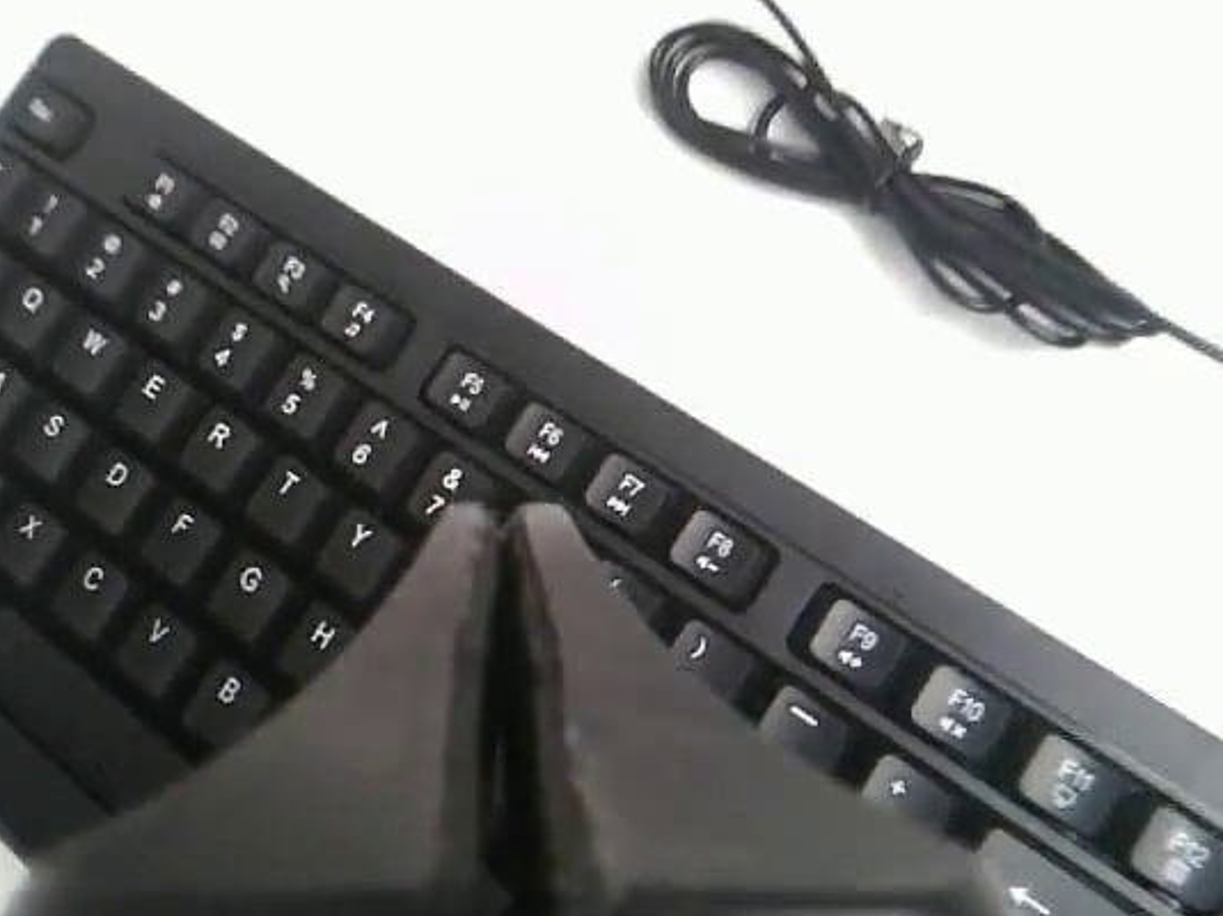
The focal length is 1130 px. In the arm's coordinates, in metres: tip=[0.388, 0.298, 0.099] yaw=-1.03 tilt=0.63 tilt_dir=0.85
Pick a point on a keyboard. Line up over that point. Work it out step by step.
Keyboard: at (147, 417)
Where the gripper would land: (608, 633)
Offset right in the image ≈ -0.097 m
Offset up in the image ≈ 0.043 m
Image right, in the arm's axes = (cos(yaw), sin(yaw)) = (cos(-1.03), sin(-1.03)) = (0.515, -0.857)
Image up, in the arm's axes = (-sin(yaw), cos(yaw)) = (0.857, 0.515)
Move = offset right · image right + offset up · image up = -0.097 · (0.515, -0.857) + 0.043 · (0.857, 0.515) = (-0.013, 0.105) m
New position = tip + move = (0.388, 0.298) + (-0.013, 0.105) = (0.375, 0.403) m
Length of the move = √((-0.013)² + 0.105²) = 0.106 m
Lined up already (within 0.02 m)? 0.106 ≥ 0.02, so no
